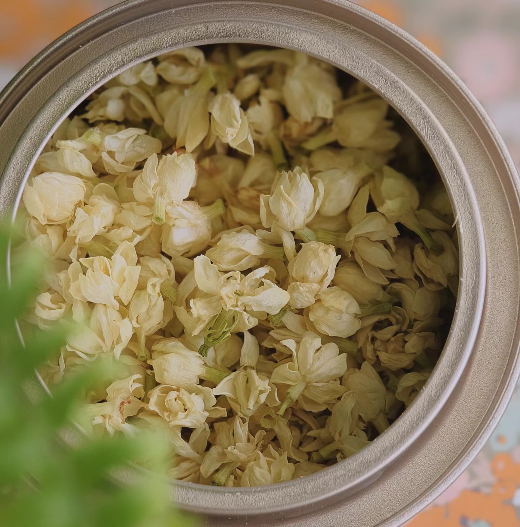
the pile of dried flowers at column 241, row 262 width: 76 mm
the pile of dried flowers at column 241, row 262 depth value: 146 mm
